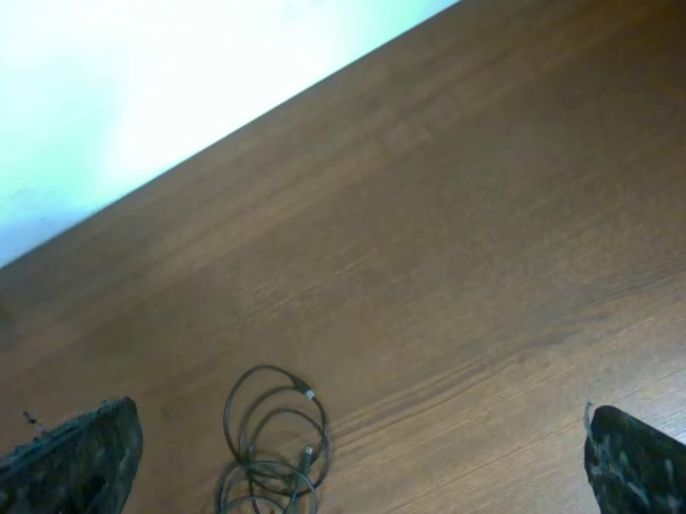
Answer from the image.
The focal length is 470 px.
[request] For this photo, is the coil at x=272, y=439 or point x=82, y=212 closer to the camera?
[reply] The coil at x=272, y=439 is closest.
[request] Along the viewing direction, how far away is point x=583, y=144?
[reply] 50.3 cm, roughly.
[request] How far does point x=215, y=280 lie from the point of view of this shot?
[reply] The camera is 57.3 cm from point x=215, y=280.
